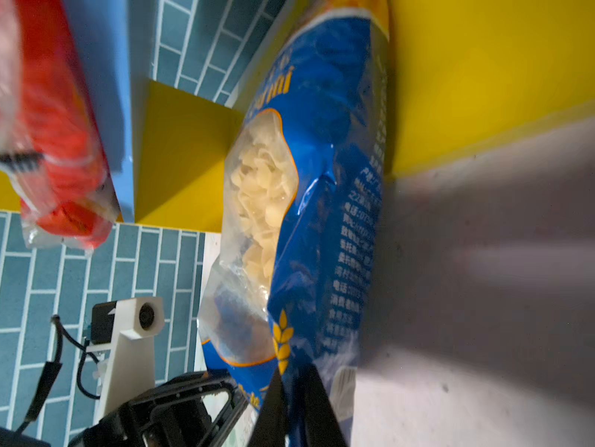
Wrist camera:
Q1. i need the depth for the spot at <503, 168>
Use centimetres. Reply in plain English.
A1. From the viewpoint of this photo, the spot at <503, 168> is 10.5 cm away.

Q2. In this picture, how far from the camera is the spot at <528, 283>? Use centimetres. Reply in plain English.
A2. Looking through the camera, the spot at <528, 283> is about 9.5 cm away.

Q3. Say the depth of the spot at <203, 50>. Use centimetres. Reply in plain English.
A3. From where the picture was taken, the spot at <203, 50> is about 45.2 cm away.

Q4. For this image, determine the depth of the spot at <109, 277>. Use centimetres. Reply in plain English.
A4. The spot at <109, 277> has a depth from the camera of 51.1 cm.

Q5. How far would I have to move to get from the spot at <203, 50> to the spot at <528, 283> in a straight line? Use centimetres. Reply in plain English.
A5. The real-world distance between the spot at <203, 50> and the spot at <528, 283> is approximately 53.4 cm.

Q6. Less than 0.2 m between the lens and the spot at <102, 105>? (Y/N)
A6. Y.

